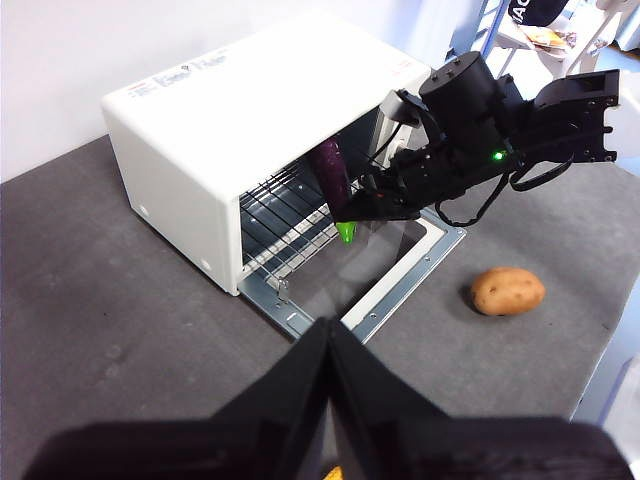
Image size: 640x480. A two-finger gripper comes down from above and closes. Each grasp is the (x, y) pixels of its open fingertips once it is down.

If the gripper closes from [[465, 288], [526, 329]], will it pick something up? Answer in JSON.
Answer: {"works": false, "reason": "slips"}

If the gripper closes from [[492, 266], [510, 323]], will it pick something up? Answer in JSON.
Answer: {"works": true}

